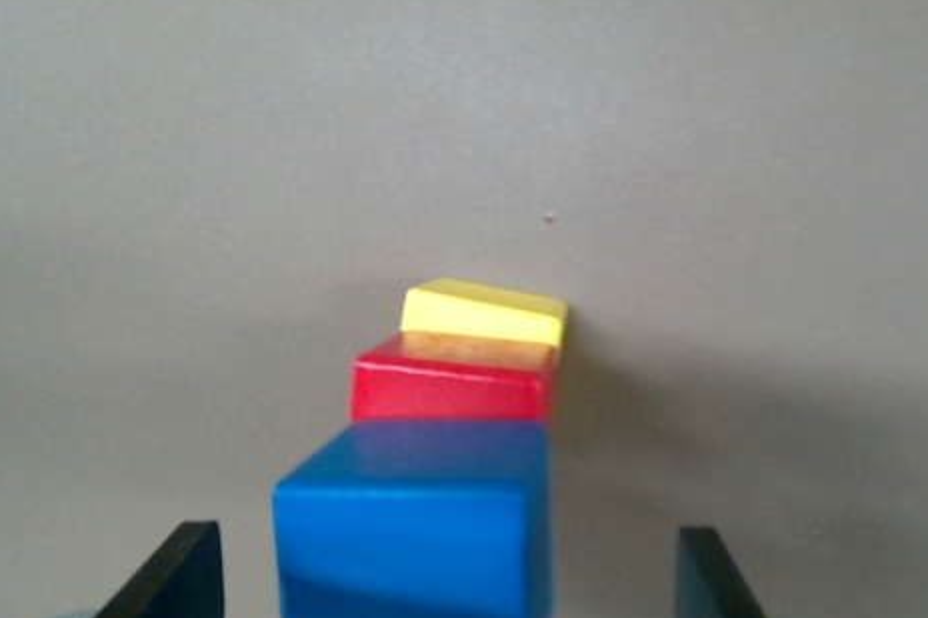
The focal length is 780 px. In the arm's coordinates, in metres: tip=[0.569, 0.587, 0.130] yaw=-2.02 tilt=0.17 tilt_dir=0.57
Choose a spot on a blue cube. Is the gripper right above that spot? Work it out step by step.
Blue cube: pixel (413, 599)
Spot straight below the gripper: (458, 546)
Offset right in the picture: about -0.002 m
Offset up in the picture: about 0.001 m
Picture right, in the arm's axes = (cos(yaw), sin(yaw)) = (cos(-2.02), sin(-2.02)) = (-0.434, -0.901)
Picture up, in the arm's axes = (-sin(yaw), cos(yaw)) = (0.901, -0.434)
Move = offset right * picture right + offset up * picture up = -0.002 * (-0.434, -0.901) + 0.001 * (0.901, -0.434) = (0.002, 0.001) m
New position = tip + move = (0.569, 0.587) + (0.002, 0.001) = (0.571, 0.588) m
Length of the move = sqrt(0.002^2 + 0.001^2) = 0.002 m
Lined up (within 0.02 m)? 0.002 < 0.02, so yes
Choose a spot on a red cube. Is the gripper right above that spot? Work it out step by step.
Red cube: pixel (449, 381)
Spot straight below the gripper: (458, 546)
Offset right in the picture: about -0.007 m
Offset up in the picture: about 0.030 m
Picture right, in the arm's axes = (cos(yaw), sin(yaw)) = (cos(-2.02), sin(-2.02)) = (-0.434, -0.901)
Picture up, in the arm's axes = (-sin(yaw), cos(yaw)) = (0.901, -0.434)
Move = offset right * picture right + offset up * picture up = -0.007 * (-0.434, -0.901) + 0.030 * (0.901, -0.434) = (0.030, -0.007) m
New position = tip + move = (0.569, 0.587) + (0.030, -0.007) = (0.599, 0.580) m
Length of the move = sqrt(0.030^2 + (-0.007)^2) = 0.031 m
Lined up (within 0.02 m)? 0.031 >= 0.02, so no
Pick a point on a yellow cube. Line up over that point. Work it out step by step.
Yellow cube: pixel (483, 311)
Spot straight below the gripper: (458, 546)
Offset right in the picture: about -0.007 m (measured in the arm's xy plane; from this camera angle, the point appears right of the landing spot)
Offset up in the picture: about 0.043 m
Picture right, in the arm's axes = (cos(yaw), sin(yaw)) = (cos(-2.02), sin(-2.02)) = (-0.434, -0.901)
Picture up, in the arm's axes = (-sin(yaw), cos(yaw)) = (0.901, -0.434)
Move = offset right * picture right + offset up * picture up = -0.007 * (-0.434, -0.901) + 0.043 * (0.901, -0.434) = (0.042, -0.012) m
New position = tip + move = (0.569, 0.587) + (0.042, -0.012) = (0.611, 0.575) m
Length of the move = sqrt(0.042^2 + (-0.012)^2) = 0.044 m
Lined up before moving (within 0.02 m)? 0.044 >= 0.02, so no
